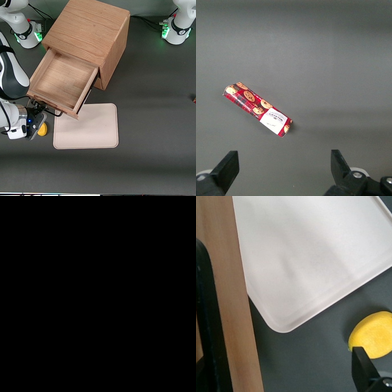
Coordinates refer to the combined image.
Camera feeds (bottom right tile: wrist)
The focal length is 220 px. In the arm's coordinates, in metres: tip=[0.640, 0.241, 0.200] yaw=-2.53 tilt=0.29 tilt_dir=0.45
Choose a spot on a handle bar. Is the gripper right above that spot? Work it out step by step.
Handle bar: at (201, 298)
Where the gripper would land: (331, 296)
Offset right in the picture: about -0.029 m
Offset up in the picture: about 0.045 m
Picture right, in the arm's axes = (cos(yaw), sin(yaw)) = (cos(-2.53), sin(-2.53)) = (-0.819, -0.574)
Picture up, in the arm's axes = (-sin(yaw), cos(yaw)) = (0.574, -0.819)
Move = offset right * picture right + offset up * picture up = -0.029 * (-0.819, -0.574) + 0.045 * (0.574, -0.819) = (0.050, -0.020) m
Goal = tip + move = (0.640, 0.241) + (0.050, -0.020) = (0.690, 0.221) m
Length of the move = sqrt(0.050^2 + (-0.020)^2) = 0.054 m
Lined up (within 0.02 m)? 0.054 >= 0.02, so no
